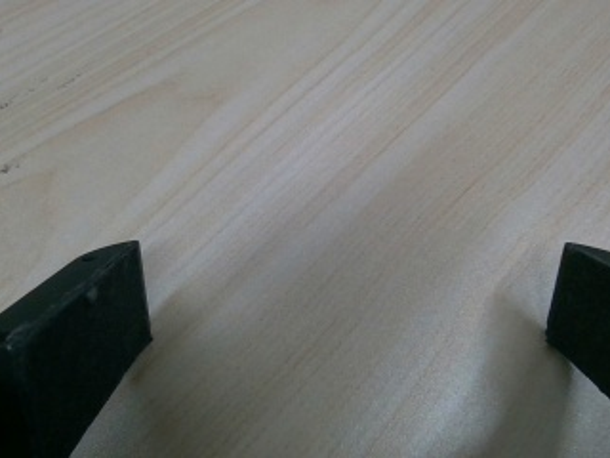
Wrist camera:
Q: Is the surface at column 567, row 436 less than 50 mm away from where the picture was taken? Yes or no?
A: No.
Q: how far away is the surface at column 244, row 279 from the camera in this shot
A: 105 mm.
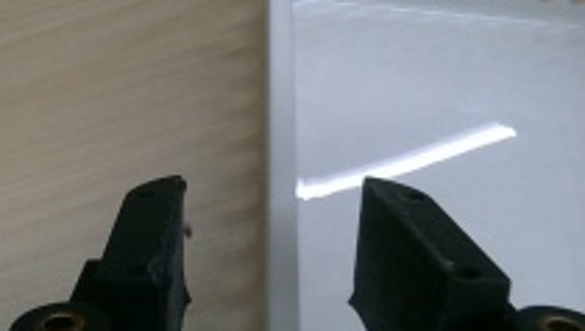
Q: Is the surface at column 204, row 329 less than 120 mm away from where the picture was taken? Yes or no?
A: No.
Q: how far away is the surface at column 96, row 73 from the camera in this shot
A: 223 mm.
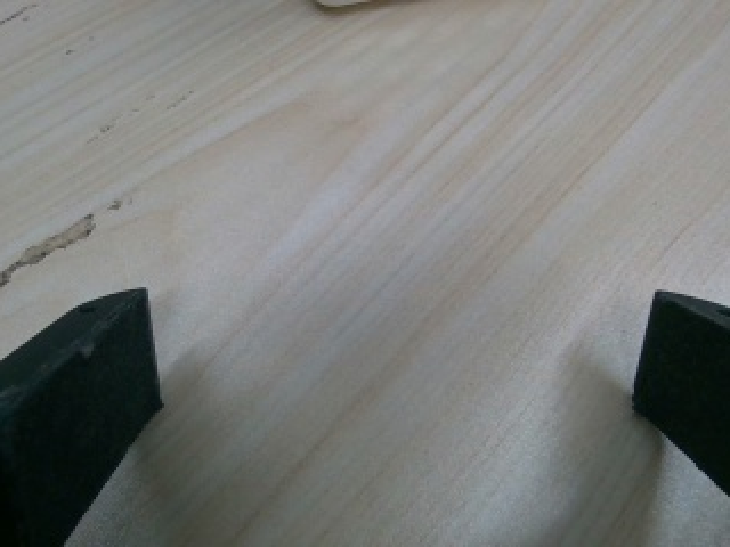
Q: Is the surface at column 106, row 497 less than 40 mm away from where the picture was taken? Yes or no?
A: No.
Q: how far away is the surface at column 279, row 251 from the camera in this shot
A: 112 mm.
